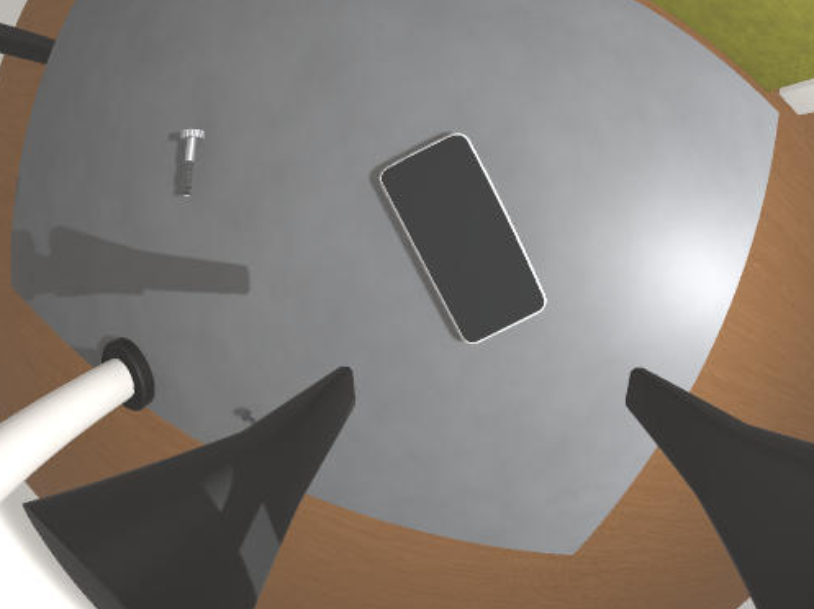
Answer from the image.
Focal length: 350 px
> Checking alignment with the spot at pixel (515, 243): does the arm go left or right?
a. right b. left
a.
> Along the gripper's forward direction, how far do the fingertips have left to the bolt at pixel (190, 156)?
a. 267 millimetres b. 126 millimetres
b.
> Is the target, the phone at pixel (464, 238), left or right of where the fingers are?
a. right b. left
b.
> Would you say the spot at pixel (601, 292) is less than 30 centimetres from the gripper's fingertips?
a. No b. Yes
b.
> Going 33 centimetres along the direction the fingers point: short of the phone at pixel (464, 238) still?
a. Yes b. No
b.
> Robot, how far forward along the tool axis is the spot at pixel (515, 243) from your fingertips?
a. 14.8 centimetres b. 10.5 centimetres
a.
